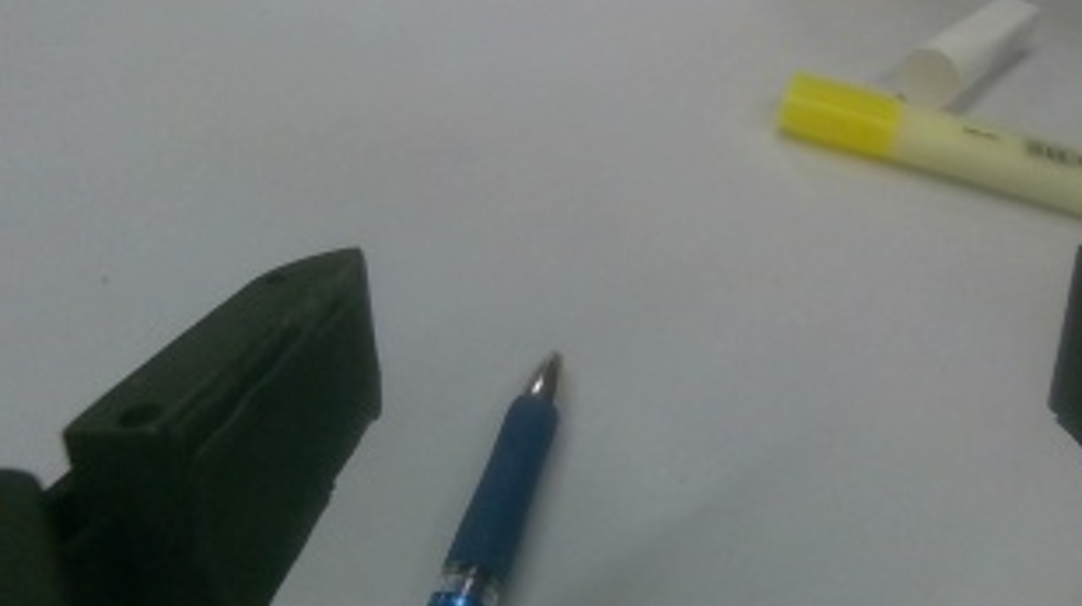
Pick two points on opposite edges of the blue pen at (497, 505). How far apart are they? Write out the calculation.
Physical span ≈ 1.1 cm
Edge pixels: (473, 498), (526, 515)
Span in the image = √((526 − 473)² + (515 − 498)²) = 56 px
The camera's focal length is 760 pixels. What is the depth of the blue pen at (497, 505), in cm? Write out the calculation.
Distance = focal length × physical span / span in the image = 760 × 1.1 / 56 = 14.9 cm
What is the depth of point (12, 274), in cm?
19.1
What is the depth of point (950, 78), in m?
0.288
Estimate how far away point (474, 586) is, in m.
0.135
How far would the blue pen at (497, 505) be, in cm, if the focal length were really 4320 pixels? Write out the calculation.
Distance = focal length × physical span / span in the image = 4320 × 1.1 / 56 = 84.9 cm
